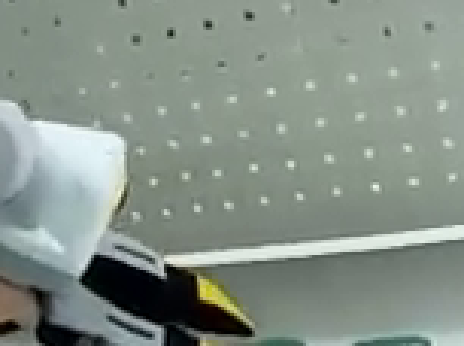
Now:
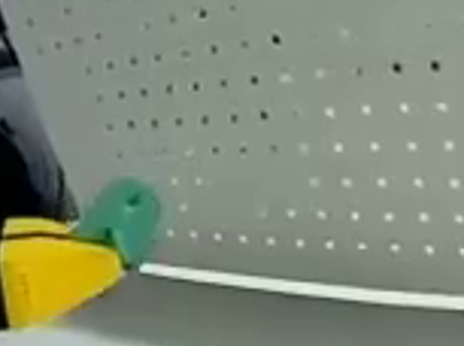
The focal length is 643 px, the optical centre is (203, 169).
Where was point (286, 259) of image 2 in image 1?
hidden
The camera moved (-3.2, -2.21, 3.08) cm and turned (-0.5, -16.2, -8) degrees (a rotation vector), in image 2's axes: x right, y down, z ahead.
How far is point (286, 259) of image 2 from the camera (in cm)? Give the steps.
In image 1: hidden, so can't triangulate
Estimated depth ≈ 49.1 cm
